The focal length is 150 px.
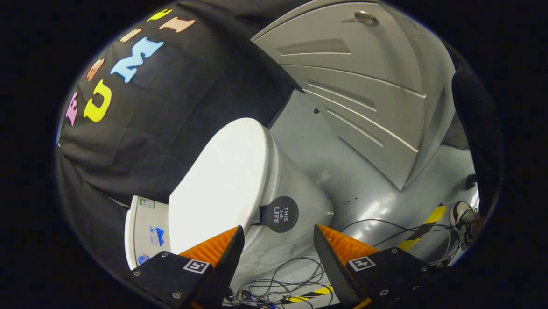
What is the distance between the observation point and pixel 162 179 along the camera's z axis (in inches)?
34.90

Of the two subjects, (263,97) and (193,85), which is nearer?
(193,85)

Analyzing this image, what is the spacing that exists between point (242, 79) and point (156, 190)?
1.10 meters

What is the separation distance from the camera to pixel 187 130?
2.850 ft

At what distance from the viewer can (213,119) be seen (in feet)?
3.06

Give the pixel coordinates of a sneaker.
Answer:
(463,215)

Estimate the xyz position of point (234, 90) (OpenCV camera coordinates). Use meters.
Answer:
(-0.263, -0.487, 0.916)

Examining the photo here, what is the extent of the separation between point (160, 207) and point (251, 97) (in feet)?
3.07

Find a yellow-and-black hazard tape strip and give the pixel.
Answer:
(421, 229)

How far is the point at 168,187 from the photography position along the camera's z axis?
934mm

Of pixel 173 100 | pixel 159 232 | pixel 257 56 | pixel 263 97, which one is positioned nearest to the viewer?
pixel 159 232

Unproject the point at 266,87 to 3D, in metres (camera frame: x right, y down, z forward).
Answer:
(-0.058, -0.569, 1.037)

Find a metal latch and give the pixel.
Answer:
(367, 18)

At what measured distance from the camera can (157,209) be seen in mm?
366

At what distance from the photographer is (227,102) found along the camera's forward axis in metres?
0.93

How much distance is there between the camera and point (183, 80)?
0.70 meters

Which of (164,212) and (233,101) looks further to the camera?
(233,101)

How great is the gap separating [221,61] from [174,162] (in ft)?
2.75

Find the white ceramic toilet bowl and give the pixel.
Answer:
[295, 196]

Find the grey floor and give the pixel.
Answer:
[351,177]

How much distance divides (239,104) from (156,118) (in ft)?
1.88

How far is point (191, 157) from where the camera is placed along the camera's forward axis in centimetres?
96.0
